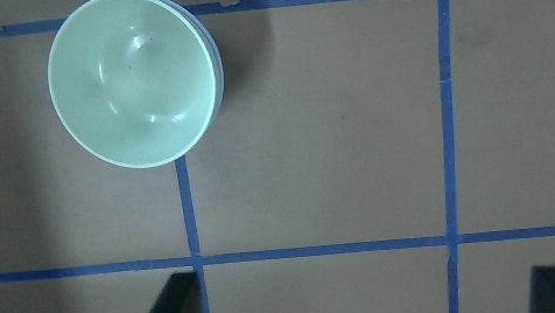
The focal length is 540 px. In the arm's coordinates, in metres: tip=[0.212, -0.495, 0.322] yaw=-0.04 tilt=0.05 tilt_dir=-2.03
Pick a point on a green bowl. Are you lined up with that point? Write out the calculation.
Green bowl: pixel (134, 81)
Going straight down, the gripper lands at: (343, 94)
Offset right in the image: about -0.182 m
Offset up in the image: about 0.018 m
Image right, in the arm's axes = (cos(yaw), sin(yaw)) = (cos(-0.04), sin(-0.04)) = (0.999, -0.040)
Image up, in the arm's axes = (-sin(yaw), cos(yaw)) = (0.040, 0.999)
Move = offset right * image right + offset up * image up = -0.182 * (0.999, -0.040) + 0.018 * (0.040, 0.999) = (-0.181, 0.025) m
Target = tip + move = (0.212, -0.495) + (-0.181, 0.025) = (0.031, -0.470) m
Length of the move = sqrt((-0.181)^2 + 0.025^2) = 0.183 m
Lined up (within 0.02 m)? 0.183 >= 0.02, so no
